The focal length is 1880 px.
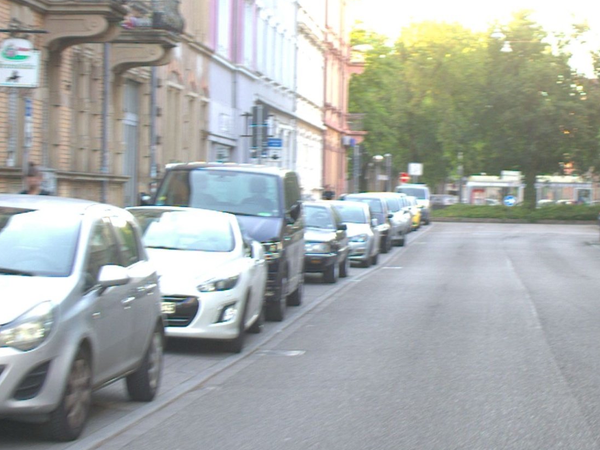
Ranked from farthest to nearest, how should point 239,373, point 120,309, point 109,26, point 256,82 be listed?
point 256,82 → point 109,26 → point 239,373 → point 120,309

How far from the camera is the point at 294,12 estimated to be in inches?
2565

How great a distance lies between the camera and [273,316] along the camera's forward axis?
20.5 metres

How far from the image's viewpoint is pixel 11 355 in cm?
1092

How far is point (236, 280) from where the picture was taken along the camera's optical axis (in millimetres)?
18472

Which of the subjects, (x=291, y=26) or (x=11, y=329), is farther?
(x=291, y=26)

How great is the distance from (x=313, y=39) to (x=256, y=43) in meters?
17.1

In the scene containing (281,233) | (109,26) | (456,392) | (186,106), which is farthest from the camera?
(186,106)

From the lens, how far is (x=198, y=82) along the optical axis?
44.2 metres

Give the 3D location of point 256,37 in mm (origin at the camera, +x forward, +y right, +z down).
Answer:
(54938, -1279, -5450)

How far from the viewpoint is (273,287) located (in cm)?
1950

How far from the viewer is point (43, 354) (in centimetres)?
1101

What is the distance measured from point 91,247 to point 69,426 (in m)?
1.86

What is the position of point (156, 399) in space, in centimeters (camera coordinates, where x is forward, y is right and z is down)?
(1387, -106, 128)

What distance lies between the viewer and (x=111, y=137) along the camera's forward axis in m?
35.7

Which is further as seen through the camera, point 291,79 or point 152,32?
point 291,79

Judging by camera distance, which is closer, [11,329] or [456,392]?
[11,329]

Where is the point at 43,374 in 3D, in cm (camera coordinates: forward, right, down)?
(1095, -150, 87)

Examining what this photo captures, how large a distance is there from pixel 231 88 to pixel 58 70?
77.1ft

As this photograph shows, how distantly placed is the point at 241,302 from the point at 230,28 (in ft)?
108

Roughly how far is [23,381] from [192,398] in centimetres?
382

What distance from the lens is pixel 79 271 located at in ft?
42.3

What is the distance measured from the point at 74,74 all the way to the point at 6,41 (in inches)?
191
